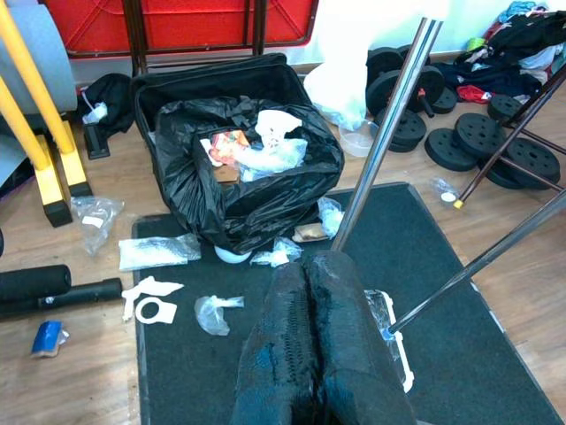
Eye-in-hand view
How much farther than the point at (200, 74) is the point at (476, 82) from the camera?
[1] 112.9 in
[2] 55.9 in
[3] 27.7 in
[3] 27.7 in
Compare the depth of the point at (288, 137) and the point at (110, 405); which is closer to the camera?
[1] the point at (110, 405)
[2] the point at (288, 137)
[1] the point at (110, 405)
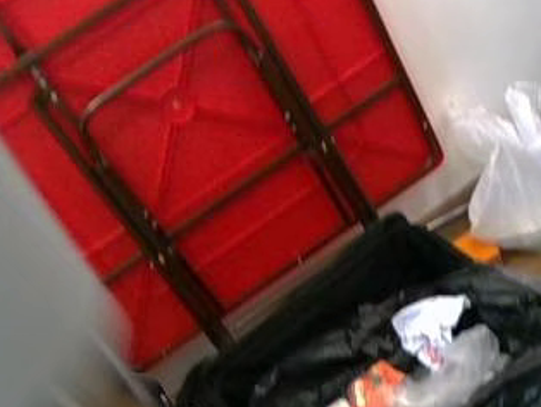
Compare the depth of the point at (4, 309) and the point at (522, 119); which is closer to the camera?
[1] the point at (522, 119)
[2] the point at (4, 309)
[2] the point at (4, 309)
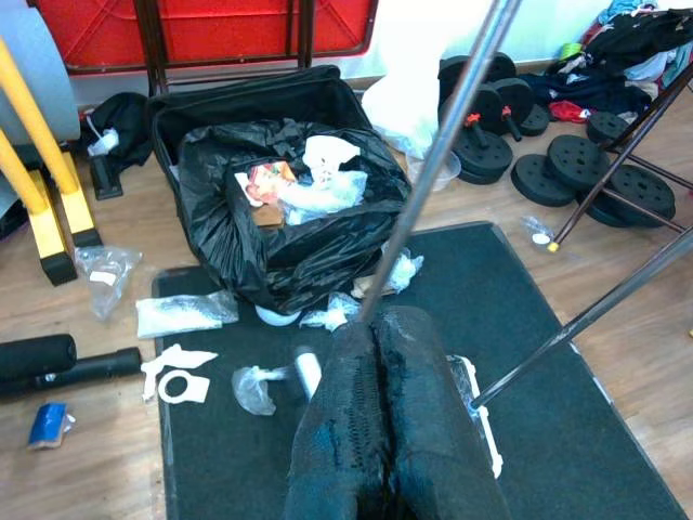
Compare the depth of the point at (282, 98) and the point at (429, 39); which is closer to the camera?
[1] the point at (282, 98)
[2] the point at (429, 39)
[1] the point at (282, 98)
